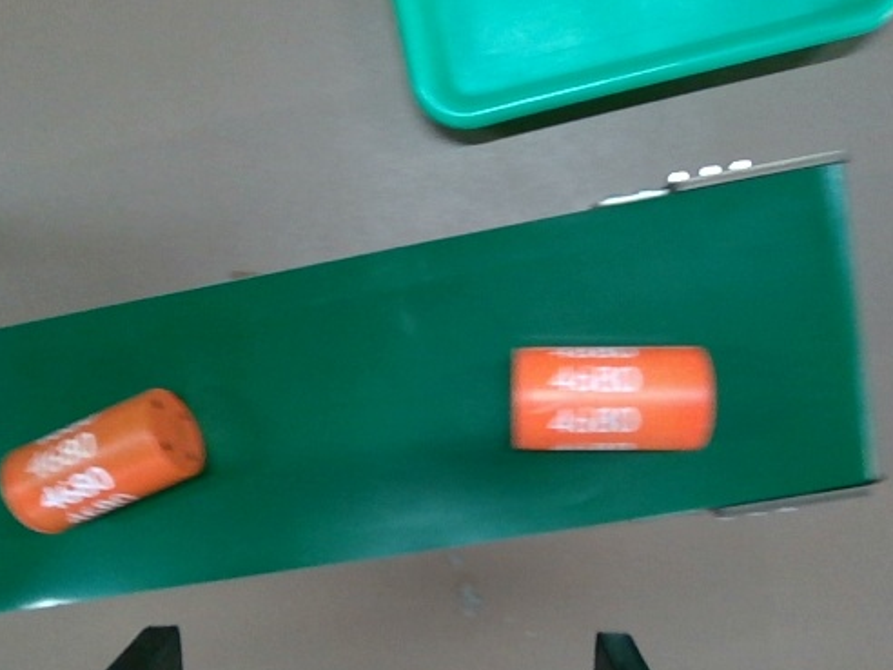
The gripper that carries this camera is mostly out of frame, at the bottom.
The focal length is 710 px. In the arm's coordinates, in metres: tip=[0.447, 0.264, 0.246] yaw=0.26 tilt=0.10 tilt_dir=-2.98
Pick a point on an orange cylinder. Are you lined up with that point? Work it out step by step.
Orange cylinder: at (142, 445)
Going straight down, the gripper lands at: (449, 479)
Gap right in the picture ≈ -0.140 m
Gap up in the picture ≈ 0.021 m
Picture right, in the arm's axes = (cos(yaw), sin(yaw)) = (cos(0.26), sin(0.26)) = (0.966, 0.257)
Picture up, in the arm's axes = (-sin(yaw), cos(yaw)) = (-0.257, 0.966)
Move = gap right × picture right + gap up × picture up = -0.140 × (0.966, 0.257) + 0.021 × (-0.257, 0.966) = (-0.141, -0.016) m
Target = tip + move = (0.447, 0.264) + (-0.141, -0.016) = (0.306, 0.248) m
Length of the move = √((-0.141)² + (-0.016)²) = 0.142 m
Lined up (within 0.02 m)? 0.142 ≥ 0.02, so no
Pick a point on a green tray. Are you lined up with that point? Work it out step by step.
Green tray: at (510, 37)
Going straight down, the gripper lands at: (449, 479)
Gap right in the picture ≈ 0.032 m
Gap up in the picture ≈ 0.229 m
Picture right, in the arm's axes = (cos(yaw), sin(yaw)) = (cos(0.26), sin(0.26)) = (0.966, 0.257)
Picture up, in the arm's axes = (-sin(yaw), cos(yaw)) = (-0.257, 0.966)
Move = gap right × picture right + gap up × picture up = 0.032 × (0.966, 0.257) + 0.229 × (-0.257, 0.966) = (-0.028, 0.229) m
Target = tip + move = (0.447, 0.264) + (-0.028, 0.229) = (0.419, 0.493) m
Length of the move = √((-0.028)² + 0.229²) = 0.231 m
Lined up (within 0.02 m)? 0.231 ≥ 0.02, so no
